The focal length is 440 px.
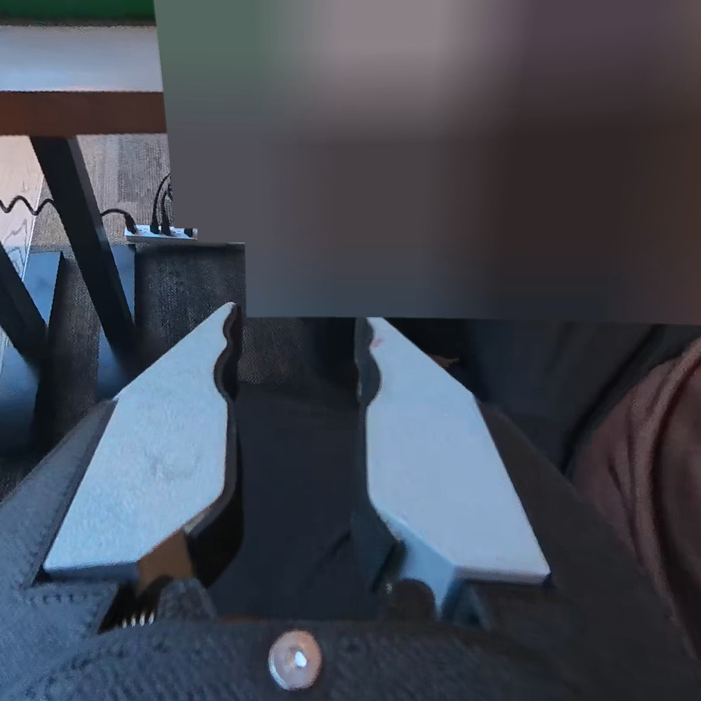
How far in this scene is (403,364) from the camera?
10.6 centimetres

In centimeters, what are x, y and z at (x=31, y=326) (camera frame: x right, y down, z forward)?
(-66.7, -4.9, 84.3)

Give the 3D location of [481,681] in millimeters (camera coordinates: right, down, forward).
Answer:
(14, 36, 50)

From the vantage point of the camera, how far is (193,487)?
2.83 inches

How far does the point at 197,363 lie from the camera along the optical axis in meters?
0.100

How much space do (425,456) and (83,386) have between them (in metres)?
0.982

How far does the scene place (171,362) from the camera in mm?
100

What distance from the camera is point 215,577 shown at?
73 mm

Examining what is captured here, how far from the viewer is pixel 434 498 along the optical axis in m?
0.075

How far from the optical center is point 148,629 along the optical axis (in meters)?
0.050

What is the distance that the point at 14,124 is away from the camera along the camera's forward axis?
0.294 meters

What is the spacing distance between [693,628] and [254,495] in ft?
0.783

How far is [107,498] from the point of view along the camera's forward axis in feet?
0.223

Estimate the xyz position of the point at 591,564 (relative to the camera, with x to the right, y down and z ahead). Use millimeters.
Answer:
(34, 31, 68)
